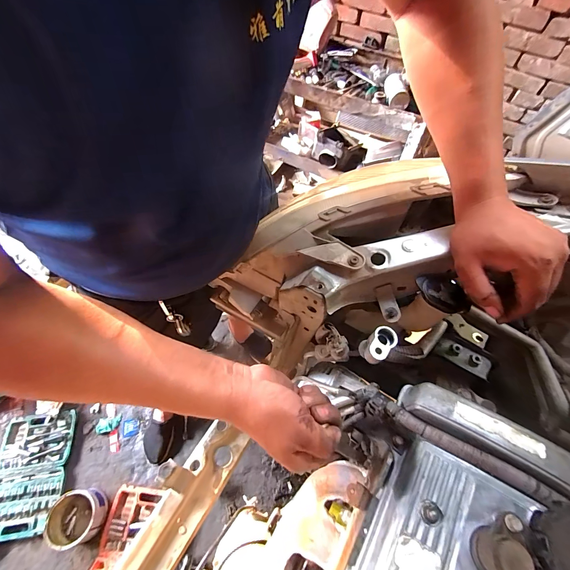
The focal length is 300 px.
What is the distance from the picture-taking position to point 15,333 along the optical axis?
242 millimetres

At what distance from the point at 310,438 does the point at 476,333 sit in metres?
0.300

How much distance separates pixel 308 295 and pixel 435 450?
0.730 feet

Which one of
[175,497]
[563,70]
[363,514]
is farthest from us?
[563,70]

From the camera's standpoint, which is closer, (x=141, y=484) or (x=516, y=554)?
(x=516, y=554)

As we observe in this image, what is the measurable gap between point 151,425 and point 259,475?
0.451 m

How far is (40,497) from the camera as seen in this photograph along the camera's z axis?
1051 millimetres

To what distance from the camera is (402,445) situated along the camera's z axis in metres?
0.364

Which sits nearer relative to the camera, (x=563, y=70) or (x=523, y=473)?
(x=523, y=473)

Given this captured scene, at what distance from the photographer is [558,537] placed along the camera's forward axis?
0.251m

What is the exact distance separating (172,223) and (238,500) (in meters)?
1.151

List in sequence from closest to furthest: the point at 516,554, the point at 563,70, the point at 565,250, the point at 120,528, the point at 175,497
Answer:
the point at 516,554, the point at 565,250, the point at 175,497, the point at 120,528, the point at 563,70

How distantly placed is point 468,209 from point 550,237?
0.258 feet

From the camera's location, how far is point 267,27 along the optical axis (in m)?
0.205

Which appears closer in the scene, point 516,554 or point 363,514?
point 516,554

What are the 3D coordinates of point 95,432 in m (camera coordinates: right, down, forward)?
(-0.756, 0.588, 1.184)

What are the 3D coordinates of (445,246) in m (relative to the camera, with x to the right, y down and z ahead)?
(0.196, -0.046, 0.363)

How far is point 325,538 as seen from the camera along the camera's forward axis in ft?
1.270

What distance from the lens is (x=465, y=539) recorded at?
27.6 centimetres

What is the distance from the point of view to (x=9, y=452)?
1.125 metres

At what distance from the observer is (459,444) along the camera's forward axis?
319mm

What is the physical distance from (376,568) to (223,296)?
0.404 metres

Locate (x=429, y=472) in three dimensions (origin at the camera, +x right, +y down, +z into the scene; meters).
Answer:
(0.153, 0.198, 0.315)
